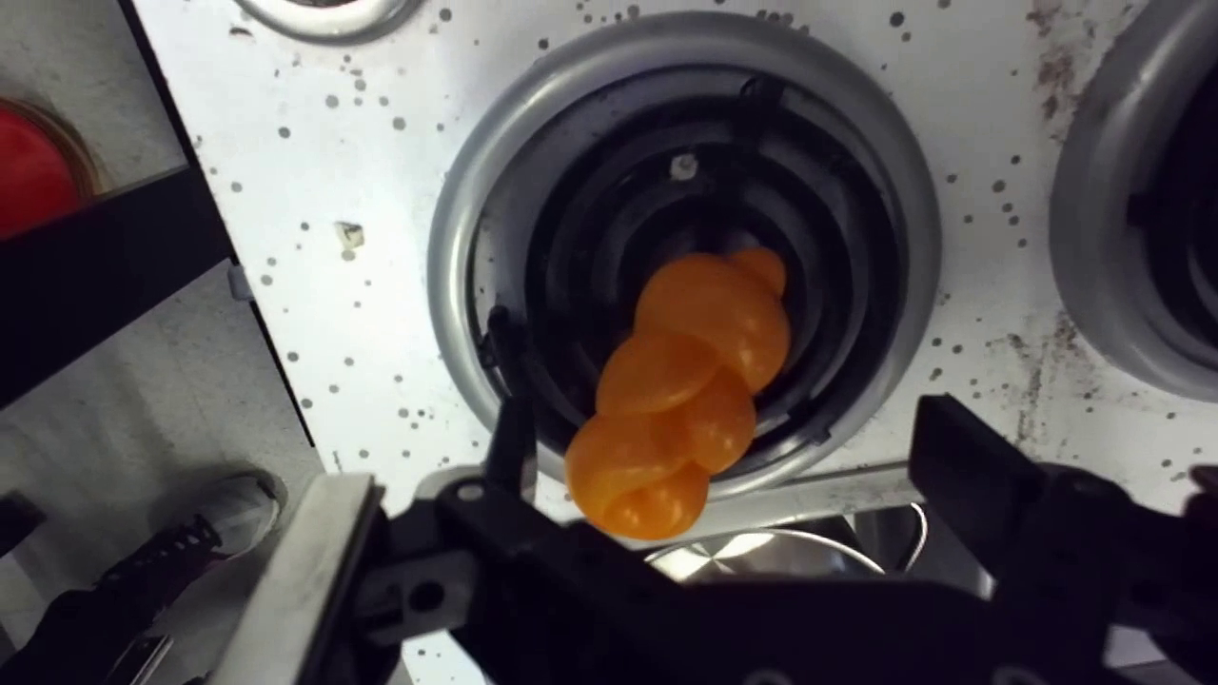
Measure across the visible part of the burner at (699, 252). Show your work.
True span: about 13.2 cm
Edge pixels: (436, 220), (935, 281)
Apparent span = sqrt((935 - 436)^2 + (281 - 220)^2) = 503 px
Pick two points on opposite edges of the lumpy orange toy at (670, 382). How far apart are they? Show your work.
True span: about 3.8 cm
Edge pixels: (611, 356), (756, 421)
Apparent span = sqrt((756 - 611)^2 + (421 - 356)^2) = 159 px
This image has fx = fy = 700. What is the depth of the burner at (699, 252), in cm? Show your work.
Distance = focal length * true span / apparent span = 700 * 13.2 / 503 = 18.4 cm
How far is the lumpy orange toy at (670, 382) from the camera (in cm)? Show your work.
Distance = focal length * true span / apparent span = 700 * 3.8 / 159 = 16.7 cm
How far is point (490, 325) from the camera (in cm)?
18.3
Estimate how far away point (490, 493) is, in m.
0.111
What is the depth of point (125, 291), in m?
0.498
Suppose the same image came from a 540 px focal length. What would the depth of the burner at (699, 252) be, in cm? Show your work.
Distance = focal length * true span / apparent span = 540 * 13.2 / 503 = 14.2 cm
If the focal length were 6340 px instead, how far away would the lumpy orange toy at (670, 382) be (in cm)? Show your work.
Distance = focal length * true span / apparent span = 6340 * 3.8 / 159 = 151.5 cm
